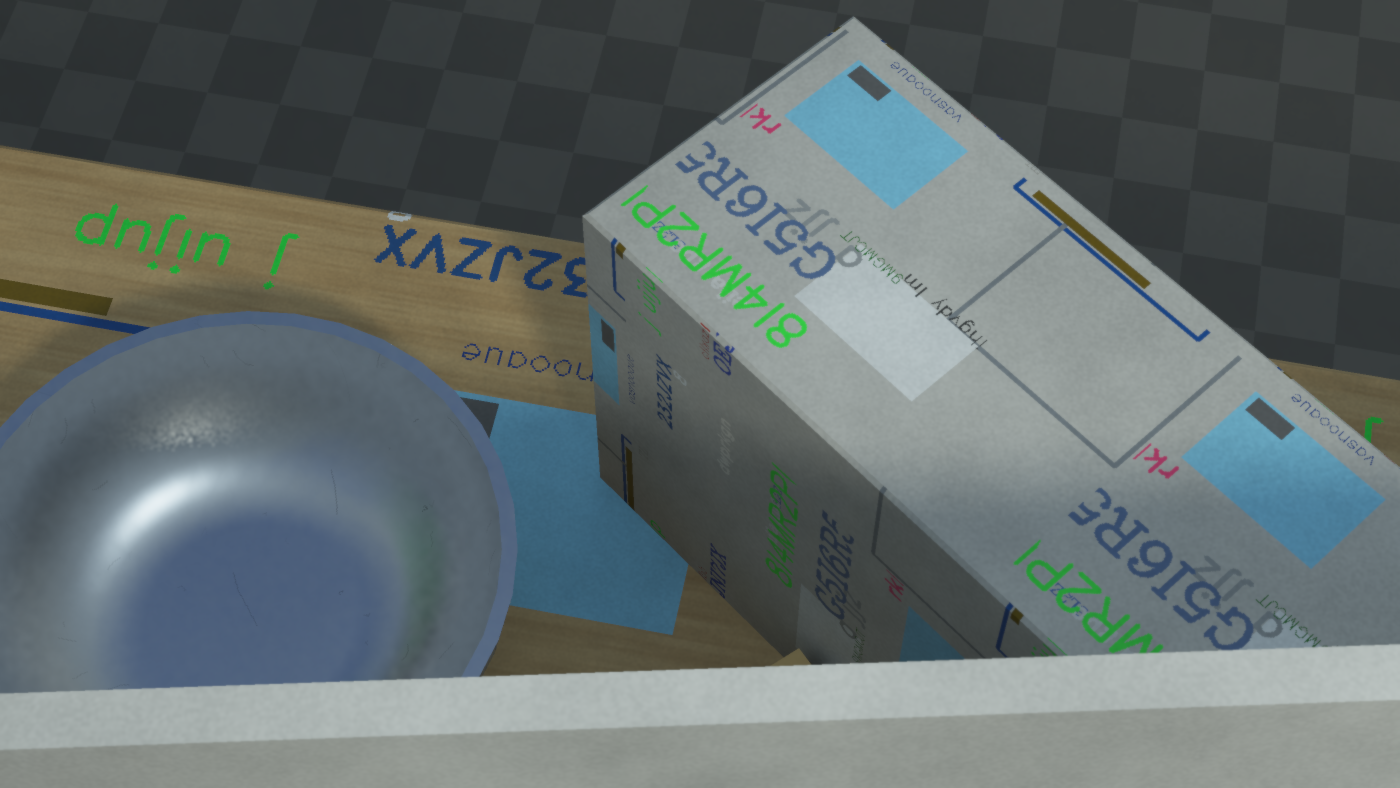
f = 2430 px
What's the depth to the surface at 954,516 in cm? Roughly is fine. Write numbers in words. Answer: Thirty-nine centimetres
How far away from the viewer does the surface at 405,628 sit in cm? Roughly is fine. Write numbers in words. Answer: Forty-eight centimetres
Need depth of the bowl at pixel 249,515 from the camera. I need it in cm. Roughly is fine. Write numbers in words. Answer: Fifty centimetres
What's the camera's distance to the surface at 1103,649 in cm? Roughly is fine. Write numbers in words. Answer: Thirty-eight centimetres
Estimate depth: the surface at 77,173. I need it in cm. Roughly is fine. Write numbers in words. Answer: Fifty-four centimetres
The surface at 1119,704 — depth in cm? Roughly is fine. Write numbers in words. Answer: Thirty centimetres
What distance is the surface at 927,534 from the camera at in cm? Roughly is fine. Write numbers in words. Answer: Thirty-nine centimetres
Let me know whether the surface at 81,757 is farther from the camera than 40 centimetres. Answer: No
